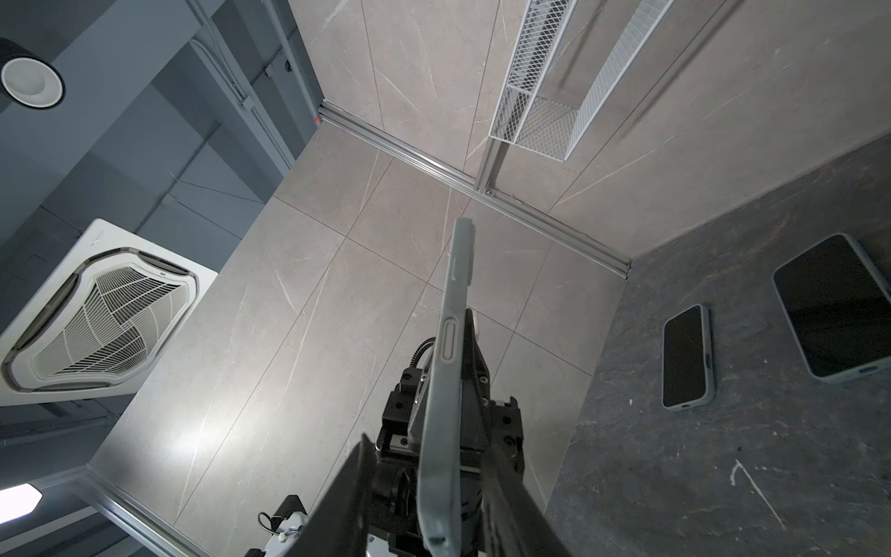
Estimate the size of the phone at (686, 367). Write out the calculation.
Physical size ≈ 14.8 cm
Edge pixels: (682, 311), (689, 407)
Size in pixels = √((689 − 682)² + (407 − 311)²) = 96 px
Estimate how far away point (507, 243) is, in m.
0.85
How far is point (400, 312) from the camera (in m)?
0.80
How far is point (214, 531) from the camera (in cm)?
68.2
